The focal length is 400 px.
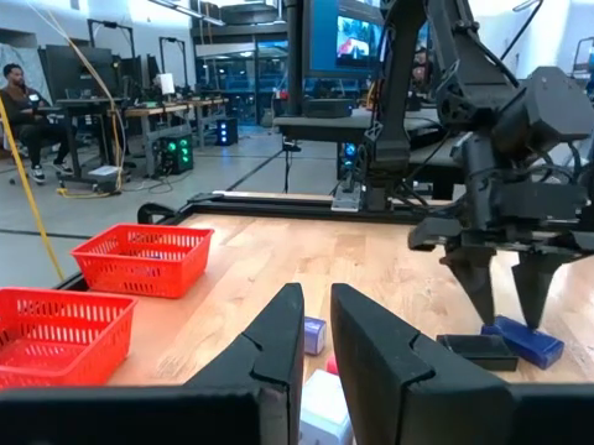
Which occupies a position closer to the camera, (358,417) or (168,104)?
(358,417)

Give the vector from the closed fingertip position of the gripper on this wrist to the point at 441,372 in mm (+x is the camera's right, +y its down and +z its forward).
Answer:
(17, 3, -48)

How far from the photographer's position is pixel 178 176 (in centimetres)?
442.1

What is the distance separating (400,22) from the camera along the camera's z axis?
60.8 cm

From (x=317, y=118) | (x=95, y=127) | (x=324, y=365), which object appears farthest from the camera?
(x=95, y=127)

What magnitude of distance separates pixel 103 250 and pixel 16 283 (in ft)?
6.958

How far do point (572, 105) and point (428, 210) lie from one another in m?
0.390

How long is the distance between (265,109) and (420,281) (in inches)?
190.67

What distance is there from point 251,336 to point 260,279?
46.8 centimetres

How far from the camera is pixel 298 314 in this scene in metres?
0.085

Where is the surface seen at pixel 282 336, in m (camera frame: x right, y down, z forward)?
(-0.003, 0.021, 0.074)

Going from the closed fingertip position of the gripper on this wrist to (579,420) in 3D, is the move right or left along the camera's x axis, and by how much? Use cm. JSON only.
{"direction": "right", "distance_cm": 2.1}

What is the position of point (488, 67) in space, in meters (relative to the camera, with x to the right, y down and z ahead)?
(0.218, -0.177, 0.467)

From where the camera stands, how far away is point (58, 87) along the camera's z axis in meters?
3.418

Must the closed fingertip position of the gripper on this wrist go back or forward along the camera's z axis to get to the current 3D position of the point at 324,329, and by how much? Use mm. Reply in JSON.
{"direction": "forward", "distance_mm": 295}

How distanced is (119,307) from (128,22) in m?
5.183

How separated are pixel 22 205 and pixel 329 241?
384.9cm

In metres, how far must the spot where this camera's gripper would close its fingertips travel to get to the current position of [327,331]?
0.329

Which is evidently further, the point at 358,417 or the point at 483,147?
the point at 483,147

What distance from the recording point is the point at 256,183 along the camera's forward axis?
3696mm

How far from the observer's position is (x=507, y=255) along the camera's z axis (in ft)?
2.024

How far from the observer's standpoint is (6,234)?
2866 mm

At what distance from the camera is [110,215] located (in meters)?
3.211

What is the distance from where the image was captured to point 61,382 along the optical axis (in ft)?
0.919

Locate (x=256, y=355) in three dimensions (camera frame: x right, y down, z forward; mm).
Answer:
(-7, 22, 67)

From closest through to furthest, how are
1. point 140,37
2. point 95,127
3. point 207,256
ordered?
point 207,256 < point 95,127 < point 140,37

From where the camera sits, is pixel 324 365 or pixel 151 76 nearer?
pixel 324 365
